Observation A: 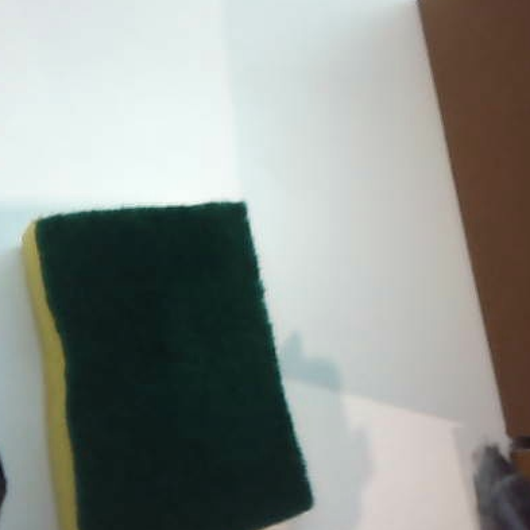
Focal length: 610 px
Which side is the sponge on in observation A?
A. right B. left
B. left
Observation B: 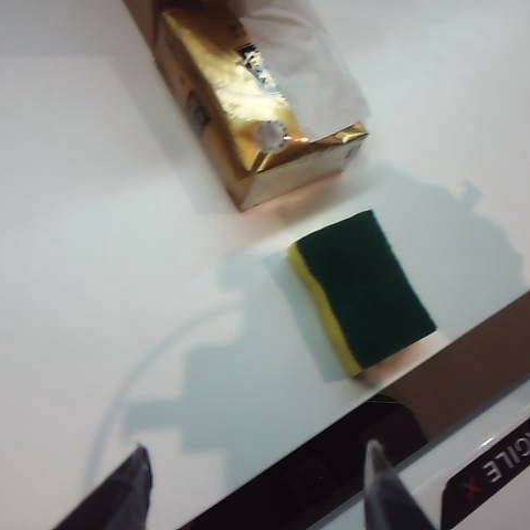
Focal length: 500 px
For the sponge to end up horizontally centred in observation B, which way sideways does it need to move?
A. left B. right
A. left
